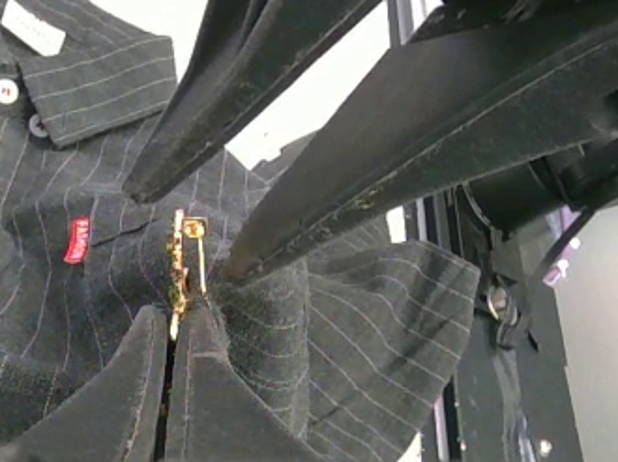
Question: By what amount is point (291, 116) deeper than the brooch at (182, 264)?
Answer: Point (291, 116) is more remote from the camera than the brooch at (182, 264) by 33.3 cm.

Question: Estimate the true distance between point (321, 262) and point (220, 436).
Answer: The direct distance between point (321, 262) and point (220, 436) works out to 32.0 cm.

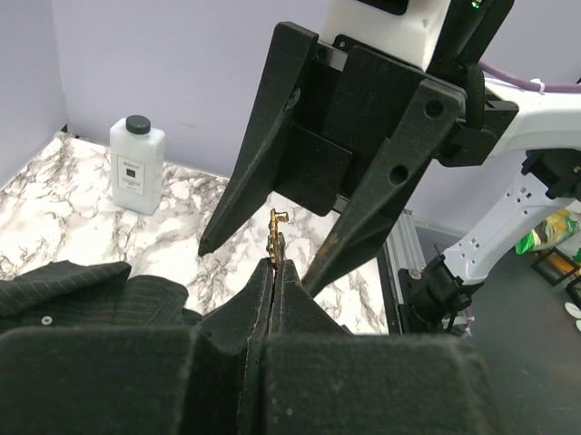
Question: Estimate the true distance between the brooch at (275, 237) and the white bottle at (136, 165).
Answer: The direct distance between the brooch at (275, 237) and the white bottle at (136, 165) works out to 49.9 cm.

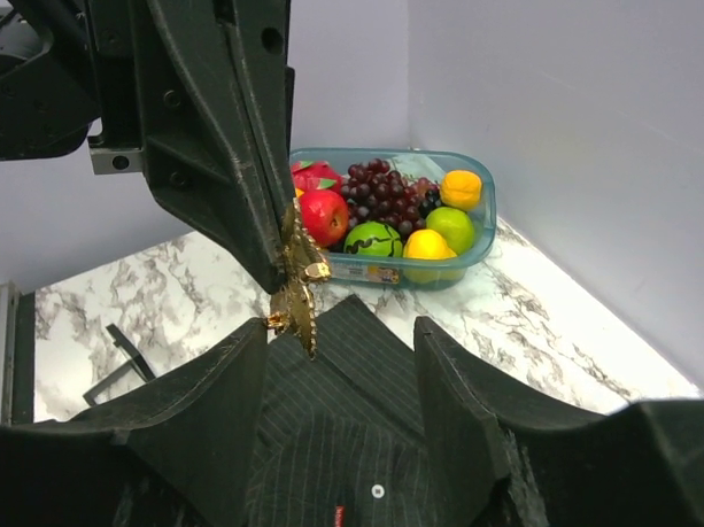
Question: Estimate the true distance between point (449, 16) and the fruit container at (481, 238).
Answer: The direct distance between point (449, 16) and the fruit container at (481, 238) works out to 34.0 cm.

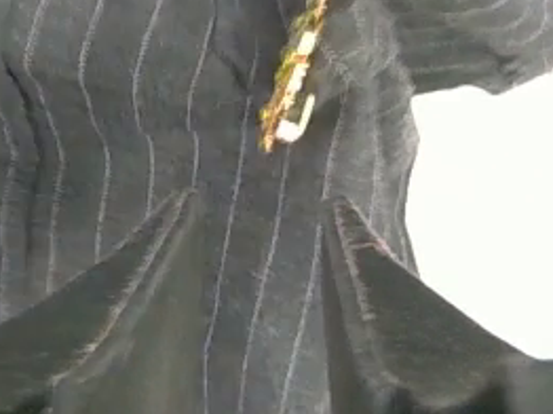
Question: Estimate the true distance between point (41, 178) and point (74, 402).
Answer: The direct distance between point (41, 178) and point (74, 402) works out to 18.2 cm.

